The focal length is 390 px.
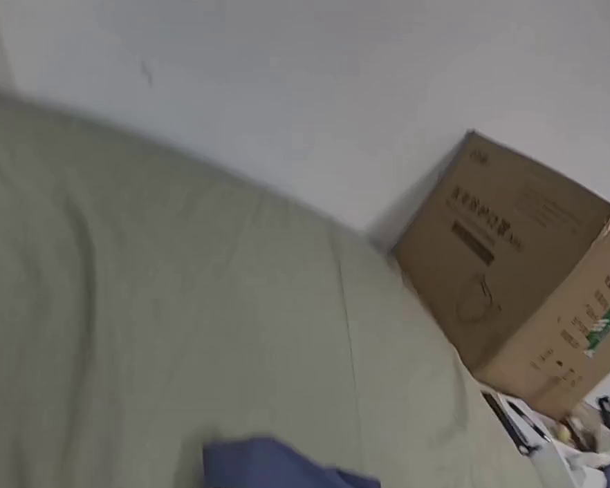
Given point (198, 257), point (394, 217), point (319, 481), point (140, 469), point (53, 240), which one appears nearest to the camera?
point (140, 469)

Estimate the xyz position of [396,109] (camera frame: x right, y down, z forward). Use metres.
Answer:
(0.282, -0.406, 1.143)

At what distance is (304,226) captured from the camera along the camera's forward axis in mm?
988

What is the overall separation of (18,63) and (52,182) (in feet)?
2.154

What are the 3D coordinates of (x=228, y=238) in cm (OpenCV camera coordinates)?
(-12.9, -1.0, 66.5)

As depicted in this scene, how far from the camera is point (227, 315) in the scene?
0.467 meters

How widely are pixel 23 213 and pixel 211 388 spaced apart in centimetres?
32.8

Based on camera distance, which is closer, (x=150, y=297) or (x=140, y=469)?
(x=140, y=469)

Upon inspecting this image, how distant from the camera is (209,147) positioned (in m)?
1.083

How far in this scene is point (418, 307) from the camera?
969 millimetres

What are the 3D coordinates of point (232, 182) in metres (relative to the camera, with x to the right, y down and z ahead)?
(-0.181, -0.159, 0.990)

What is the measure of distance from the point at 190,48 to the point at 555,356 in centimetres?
119.8

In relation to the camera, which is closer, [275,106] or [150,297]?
[150,297]

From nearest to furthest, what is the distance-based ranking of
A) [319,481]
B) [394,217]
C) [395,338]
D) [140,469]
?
1. [140,469]
2. [319,481]
3. [395,338]
4. [394,217]

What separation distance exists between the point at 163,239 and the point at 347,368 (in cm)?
31.8

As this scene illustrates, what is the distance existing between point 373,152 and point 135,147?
2.248 ft

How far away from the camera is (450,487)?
0.423 metres

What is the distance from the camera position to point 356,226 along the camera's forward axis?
1291mm

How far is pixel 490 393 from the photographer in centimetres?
78.3

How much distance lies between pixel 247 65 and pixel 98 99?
0.413m

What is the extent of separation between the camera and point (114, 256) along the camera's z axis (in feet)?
1.445

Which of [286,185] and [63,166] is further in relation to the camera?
[286,185]

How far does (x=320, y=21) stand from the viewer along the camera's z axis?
99.2cm
